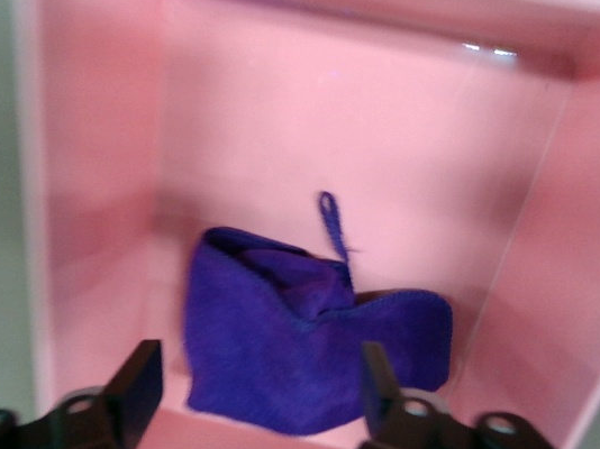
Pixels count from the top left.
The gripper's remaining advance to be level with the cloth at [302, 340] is 7.7 cm.
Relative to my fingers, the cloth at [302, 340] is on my right.
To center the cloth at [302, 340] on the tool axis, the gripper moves 1.7 cm to the right and 2.8 cm down.
